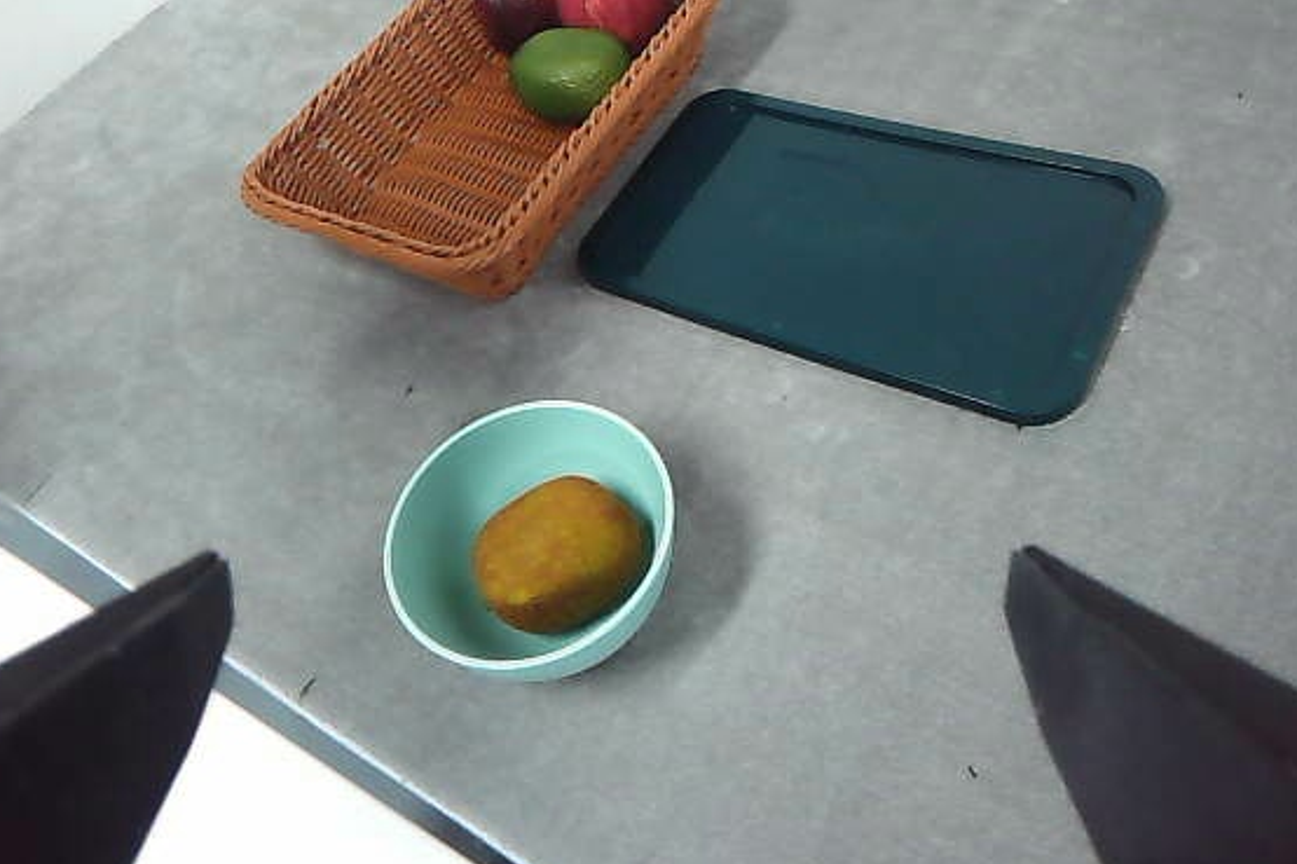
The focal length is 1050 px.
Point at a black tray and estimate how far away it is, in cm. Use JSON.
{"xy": [876, 251], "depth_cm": 53.7}
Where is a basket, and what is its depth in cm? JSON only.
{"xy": [401, 158], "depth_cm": 66.6}
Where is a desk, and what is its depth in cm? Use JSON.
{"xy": [881, 546], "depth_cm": 44.1}
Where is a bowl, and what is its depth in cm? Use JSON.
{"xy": [427, 579], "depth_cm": 43.9}
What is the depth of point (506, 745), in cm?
42.5
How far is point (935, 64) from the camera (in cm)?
62.0
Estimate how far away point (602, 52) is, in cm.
60.3
